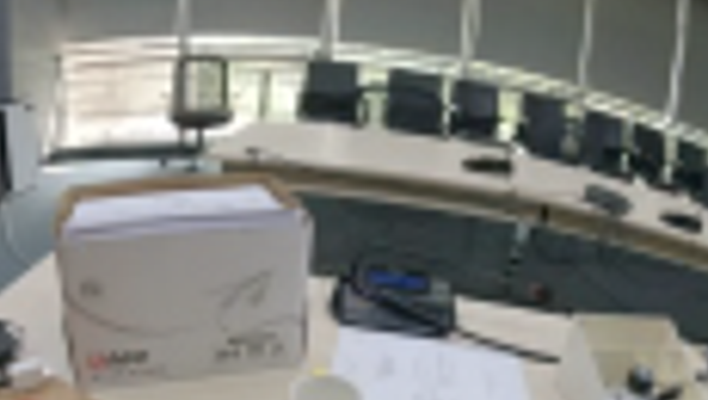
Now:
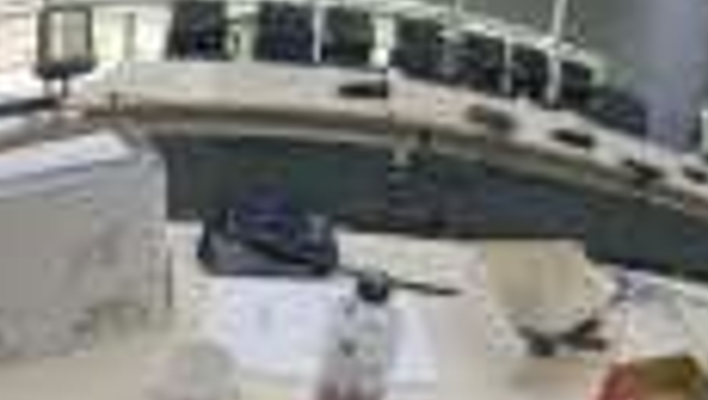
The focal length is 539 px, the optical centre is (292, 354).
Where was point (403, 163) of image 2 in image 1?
[522, 239]
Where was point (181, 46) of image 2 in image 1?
[315, 107]
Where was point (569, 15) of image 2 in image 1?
[684, 93]
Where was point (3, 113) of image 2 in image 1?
[137, 155]
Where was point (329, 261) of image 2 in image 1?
[447, 323]
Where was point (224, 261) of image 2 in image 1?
[354, 314]
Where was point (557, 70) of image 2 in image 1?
[673, 151]
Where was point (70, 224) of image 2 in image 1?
[225, 263]
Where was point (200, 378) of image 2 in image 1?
out of view
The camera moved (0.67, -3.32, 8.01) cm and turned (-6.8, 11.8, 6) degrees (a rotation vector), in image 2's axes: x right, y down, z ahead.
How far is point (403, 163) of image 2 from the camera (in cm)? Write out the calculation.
Same point in image 1: (522, 239)
Lens distortion: too large to triangulate
Depth by eye: about 214.8 cm
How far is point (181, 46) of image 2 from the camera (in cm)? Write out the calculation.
Same point in image 1: (315, 107)
Lens distortion: too large to triangulate
Depth by eye: about 393.3 cm
